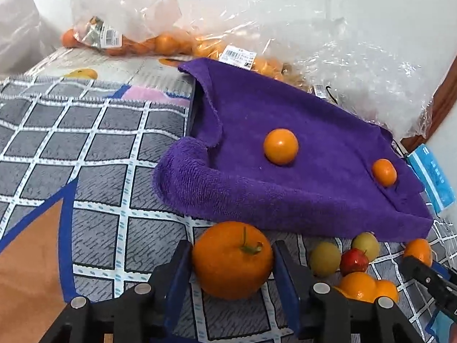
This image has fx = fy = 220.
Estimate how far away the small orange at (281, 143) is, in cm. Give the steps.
Physical size ~ 3.3 cm
Edge pixels: (281, 128), (281, 165)
Size in pixels = 165 - 128 = 37 px
Depth = focal length * physical size / size in pixels = 220 * 3.3 / 37 = 19.6 cm
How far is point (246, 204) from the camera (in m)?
0.135
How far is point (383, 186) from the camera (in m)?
0.260
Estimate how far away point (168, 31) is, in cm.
29.9
